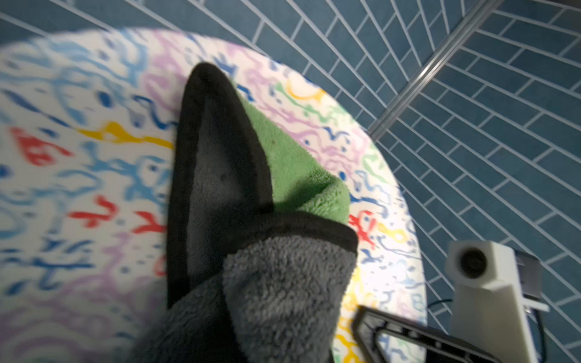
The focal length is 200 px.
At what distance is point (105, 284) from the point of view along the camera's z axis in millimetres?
61

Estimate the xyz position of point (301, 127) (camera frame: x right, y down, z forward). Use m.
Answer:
(0.012, -0.042, 0.139)

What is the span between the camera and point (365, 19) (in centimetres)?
39.4

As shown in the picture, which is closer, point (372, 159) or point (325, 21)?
point (372, 159)

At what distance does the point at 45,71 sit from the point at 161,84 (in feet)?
0.11

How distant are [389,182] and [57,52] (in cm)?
17.4

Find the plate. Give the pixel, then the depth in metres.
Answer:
[79,157], 0.068 metres

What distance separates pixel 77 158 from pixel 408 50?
0.65m

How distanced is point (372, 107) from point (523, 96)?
0.32 metres

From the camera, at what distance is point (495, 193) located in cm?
47.7

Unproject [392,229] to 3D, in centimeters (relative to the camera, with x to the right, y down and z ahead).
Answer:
(7.3, 2.3, 13.8)

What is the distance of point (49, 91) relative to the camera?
68 mm

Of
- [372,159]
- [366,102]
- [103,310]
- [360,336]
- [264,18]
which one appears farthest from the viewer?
[366,102]

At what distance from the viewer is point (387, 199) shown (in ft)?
0.47

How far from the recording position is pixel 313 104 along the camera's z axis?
140 millimetres

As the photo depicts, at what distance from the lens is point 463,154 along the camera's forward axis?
1.729 feet

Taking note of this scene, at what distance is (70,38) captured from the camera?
7.1 cm

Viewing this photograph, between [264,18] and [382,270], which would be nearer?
[382,270]
